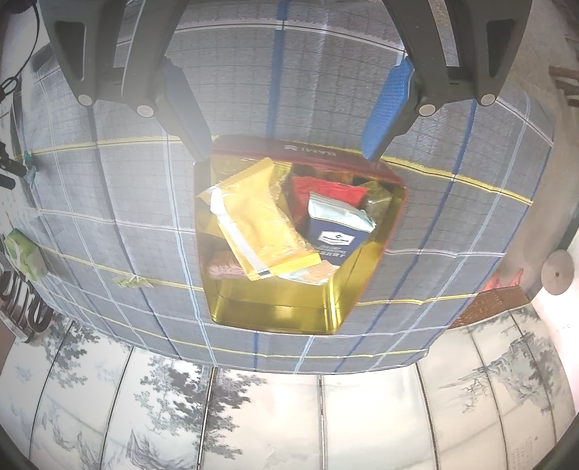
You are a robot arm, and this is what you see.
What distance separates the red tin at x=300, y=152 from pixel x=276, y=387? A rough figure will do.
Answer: About 104 cm, straight-line.
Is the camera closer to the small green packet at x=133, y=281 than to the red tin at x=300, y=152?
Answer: no
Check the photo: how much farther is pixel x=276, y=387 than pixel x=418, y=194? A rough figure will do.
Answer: About 67 cm.
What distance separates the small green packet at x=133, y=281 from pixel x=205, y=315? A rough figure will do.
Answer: Approximately 14 cm.
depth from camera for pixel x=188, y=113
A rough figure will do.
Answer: Roughly 8 cm from the viewpoint.
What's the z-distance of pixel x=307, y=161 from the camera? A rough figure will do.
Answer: That's 17 cm.
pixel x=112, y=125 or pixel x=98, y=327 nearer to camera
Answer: The nearer one is pixel x=112, y=125.
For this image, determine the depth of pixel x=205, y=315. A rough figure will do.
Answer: I'd estimate 37 cm.
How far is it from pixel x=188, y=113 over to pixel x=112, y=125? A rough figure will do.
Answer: It's about 19 cm.
